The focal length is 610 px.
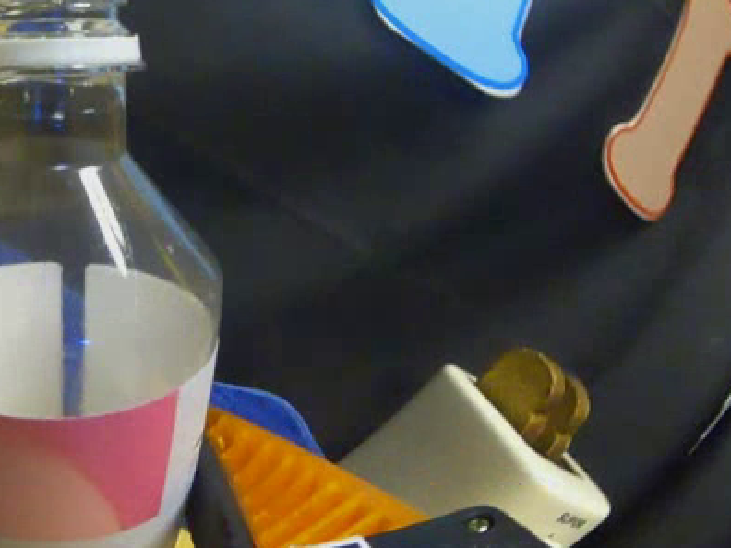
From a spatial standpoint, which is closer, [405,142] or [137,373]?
[137,373]

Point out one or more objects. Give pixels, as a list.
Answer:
- brass knob (538,401)
- water bottle (48,349)
- blue cloth (259,408)

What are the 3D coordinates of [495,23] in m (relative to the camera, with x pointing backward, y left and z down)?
(-0.410, -0.118, -0.195)

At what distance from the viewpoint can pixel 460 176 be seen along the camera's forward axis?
431 millimetres

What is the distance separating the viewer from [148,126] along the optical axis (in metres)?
0.356

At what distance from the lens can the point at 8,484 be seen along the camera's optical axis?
8.1 centimetres

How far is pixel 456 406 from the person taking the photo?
377 millimetres

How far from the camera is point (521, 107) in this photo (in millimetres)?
433

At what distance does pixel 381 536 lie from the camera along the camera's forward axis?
0.314ft

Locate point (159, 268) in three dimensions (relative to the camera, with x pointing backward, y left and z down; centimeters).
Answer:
(-8.9, 3.2, -0.1)

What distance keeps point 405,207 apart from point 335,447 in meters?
0.220

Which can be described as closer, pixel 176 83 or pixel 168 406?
pixel 168 406

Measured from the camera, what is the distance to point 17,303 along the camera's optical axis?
74 mm

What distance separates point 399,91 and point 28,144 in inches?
13.84

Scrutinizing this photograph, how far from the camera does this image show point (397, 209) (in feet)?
1.387

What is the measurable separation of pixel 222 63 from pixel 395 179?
0.497 feet

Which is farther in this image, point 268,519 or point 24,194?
point 268,519

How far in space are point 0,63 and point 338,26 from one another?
34.3 centimetres
